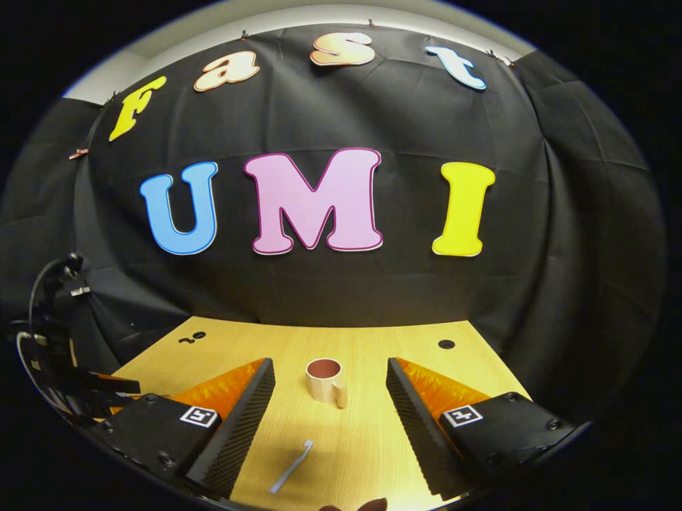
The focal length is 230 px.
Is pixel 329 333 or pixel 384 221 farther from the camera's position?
pixel 329 333

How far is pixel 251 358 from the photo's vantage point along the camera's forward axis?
0.58 meters

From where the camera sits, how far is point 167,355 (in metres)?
0.53

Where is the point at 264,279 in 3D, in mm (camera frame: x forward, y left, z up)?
(684, 239, -87)

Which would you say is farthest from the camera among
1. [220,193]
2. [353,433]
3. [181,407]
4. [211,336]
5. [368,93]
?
[211,336]

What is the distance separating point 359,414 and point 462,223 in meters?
0.61

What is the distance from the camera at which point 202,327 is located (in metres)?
0.75

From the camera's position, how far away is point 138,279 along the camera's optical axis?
68.8 centimetres

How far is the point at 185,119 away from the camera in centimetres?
48.4

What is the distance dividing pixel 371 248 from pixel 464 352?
17.13 inches

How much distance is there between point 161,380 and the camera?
15.61 inches

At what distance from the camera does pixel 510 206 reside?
557 millimetres

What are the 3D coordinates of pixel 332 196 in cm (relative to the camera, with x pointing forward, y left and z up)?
(58.6, 2.0, 17.6)

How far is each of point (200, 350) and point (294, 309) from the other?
0.37 meters

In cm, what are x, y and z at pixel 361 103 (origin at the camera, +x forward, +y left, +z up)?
(50.2, -6.5, 47.8)

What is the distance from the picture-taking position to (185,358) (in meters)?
0.54

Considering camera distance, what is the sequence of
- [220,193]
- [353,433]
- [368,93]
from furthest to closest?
1. [220,193]
2. [368,93]
3. [353,433]

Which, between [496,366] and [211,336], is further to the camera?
[211,336]

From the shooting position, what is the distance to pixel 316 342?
2.182 ft

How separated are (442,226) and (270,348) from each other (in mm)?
660

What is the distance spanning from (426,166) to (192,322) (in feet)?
3.55

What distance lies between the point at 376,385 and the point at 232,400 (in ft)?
1.56

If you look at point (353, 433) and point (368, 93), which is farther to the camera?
point (368, 93)
